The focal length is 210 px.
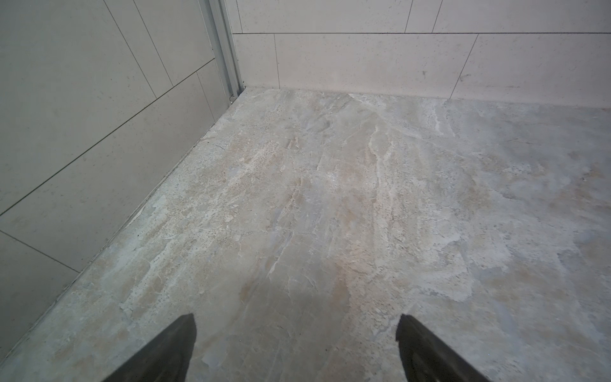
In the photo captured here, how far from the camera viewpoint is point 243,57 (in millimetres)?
404

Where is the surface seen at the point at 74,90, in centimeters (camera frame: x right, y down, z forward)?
(-21.1, -9.9, 20.2)

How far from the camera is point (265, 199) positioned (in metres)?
0.226

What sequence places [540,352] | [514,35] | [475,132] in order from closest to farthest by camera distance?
[540,352] < [475,132] < [514,35]

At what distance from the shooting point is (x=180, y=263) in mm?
188

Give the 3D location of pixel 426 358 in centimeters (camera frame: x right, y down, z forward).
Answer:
(4.5, 5.0, 7.2)

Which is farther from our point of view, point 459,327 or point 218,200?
point 218,200

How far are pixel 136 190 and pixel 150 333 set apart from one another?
0.185 metres

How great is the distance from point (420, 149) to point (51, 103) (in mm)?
373

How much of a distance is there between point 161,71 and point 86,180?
0.161 metres

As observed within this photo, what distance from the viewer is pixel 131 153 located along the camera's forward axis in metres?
0.258

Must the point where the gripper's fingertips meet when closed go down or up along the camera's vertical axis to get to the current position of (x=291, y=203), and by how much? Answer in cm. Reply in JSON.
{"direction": "up", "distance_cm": 4.9}

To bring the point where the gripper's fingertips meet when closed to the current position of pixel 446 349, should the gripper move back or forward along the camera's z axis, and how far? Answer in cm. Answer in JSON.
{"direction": "back", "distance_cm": 2.2}

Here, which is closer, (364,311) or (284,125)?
(364,311)

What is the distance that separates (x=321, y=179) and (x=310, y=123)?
0.113 meters

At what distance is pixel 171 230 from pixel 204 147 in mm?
127

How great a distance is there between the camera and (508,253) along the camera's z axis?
170 mm

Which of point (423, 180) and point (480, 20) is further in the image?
point (480, 20)

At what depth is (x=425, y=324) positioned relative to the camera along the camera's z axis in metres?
0.145

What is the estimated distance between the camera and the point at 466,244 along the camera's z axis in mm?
177

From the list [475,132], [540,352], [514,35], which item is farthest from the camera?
[514,35]

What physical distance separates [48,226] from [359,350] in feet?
0.957

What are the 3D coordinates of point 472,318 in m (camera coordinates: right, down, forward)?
(0.121, 0.075, 0.145)

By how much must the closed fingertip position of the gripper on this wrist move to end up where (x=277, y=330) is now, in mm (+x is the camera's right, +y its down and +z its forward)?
(-13, 34, 56)

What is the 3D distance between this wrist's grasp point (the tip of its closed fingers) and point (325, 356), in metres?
0.065

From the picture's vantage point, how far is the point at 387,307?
15.4cm

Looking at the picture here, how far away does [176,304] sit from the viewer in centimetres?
16.6
